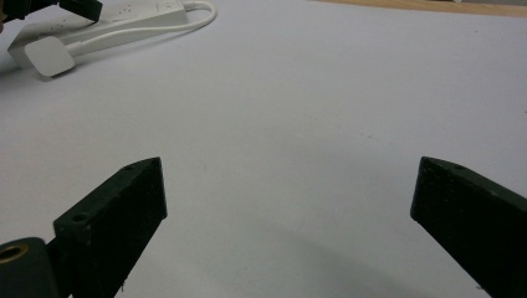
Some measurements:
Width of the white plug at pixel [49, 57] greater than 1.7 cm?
Yes.
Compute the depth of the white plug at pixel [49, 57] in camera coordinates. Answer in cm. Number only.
29.8
